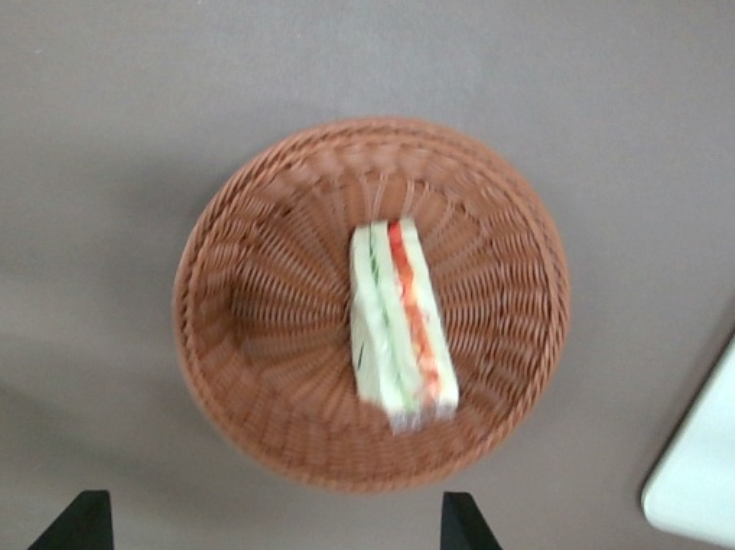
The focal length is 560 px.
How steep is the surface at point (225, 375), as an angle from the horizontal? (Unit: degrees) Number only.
61
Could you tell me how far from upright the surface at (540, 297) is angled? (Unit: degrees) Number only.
29
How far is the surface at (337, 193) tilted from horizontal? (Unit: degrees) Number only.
2
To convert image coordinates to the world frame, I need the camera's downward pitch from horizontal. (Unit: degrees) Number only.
74
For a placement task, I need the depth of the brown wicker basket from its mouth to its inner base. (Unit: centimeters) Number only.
4.3
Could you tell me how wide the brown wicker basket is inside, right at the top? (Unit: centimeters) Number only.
27.3
